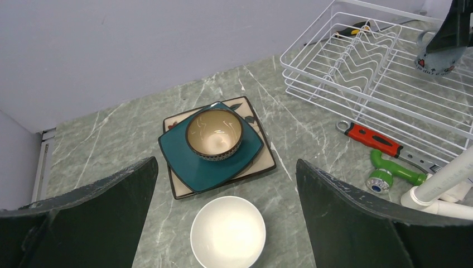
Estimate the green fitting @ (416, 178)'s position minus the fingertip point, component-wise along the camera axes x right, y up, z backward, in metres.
(0.328, -0.059, -0.276)
